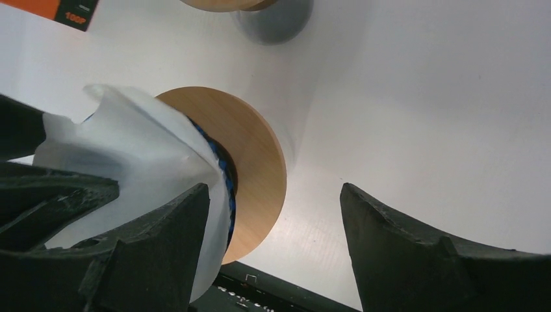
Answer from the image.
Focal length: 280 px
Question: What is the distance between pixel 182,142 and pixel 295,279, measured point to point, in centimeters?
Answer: My estimate is 25.7 cm.

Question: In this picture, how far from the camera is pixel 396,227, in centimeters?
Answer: About 8.7 cm from the camera.

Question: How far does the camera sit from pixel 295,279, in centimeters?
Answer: Looks like 33.1 cm.

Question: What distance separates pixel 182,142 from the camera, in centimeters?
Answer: It's 13.7 cm away.

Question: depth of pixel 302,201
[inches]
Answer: Somewhere near 12.6 in.

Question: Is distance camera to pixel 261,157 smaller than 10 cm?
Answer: no

